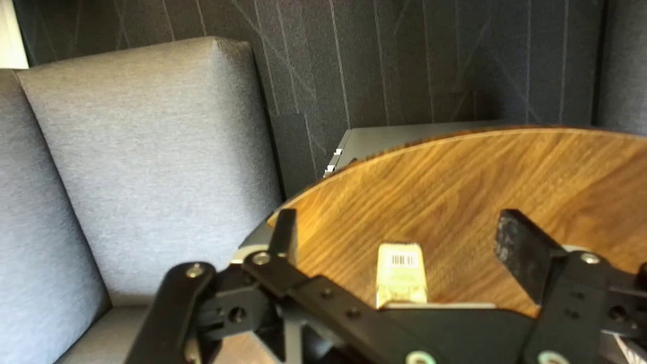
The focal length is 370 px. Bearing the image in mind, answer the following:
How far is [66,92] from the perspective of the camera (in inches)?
42.12

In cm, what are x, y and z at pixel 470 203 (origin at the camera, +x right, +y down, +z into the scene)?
(13.4, 1.9, 34.6)

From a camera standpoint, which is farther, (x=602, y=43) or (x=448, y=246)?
(x=602, y=43)

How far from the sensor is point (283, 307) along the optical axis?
9.7 cm

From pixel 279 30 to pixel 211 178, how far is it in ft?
1.899

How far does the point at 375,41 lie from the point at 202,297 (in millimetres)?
1273

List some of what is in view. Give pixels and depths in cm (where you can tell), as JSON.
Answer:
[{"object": "grey bench", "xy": [151, 151], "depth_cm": 108.8}, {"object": "spice jar", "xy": [402, 273]}]

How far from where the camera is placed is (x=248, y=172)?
1123 mm

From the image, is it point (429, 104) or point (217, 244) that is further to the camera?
point (429, 104)

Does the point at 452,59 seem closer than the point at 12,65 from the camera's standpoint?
Yes

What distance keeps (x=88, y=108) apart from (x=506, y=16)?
129.4 cm

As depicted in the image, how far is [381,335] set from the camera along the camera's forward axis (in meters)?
0.075

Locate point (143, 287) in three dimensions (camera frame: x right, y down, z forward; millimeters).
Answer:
(-636, 362, 1293)

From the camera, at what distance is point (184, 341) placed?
3.22 inches

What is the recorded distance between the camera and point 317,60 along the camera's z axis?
130.1 cm

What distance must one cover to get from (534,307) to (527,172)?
148 millimetres

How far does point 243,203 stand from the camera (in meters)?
1.126

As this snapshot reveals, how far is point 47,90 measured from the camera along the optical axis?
108.0 cm
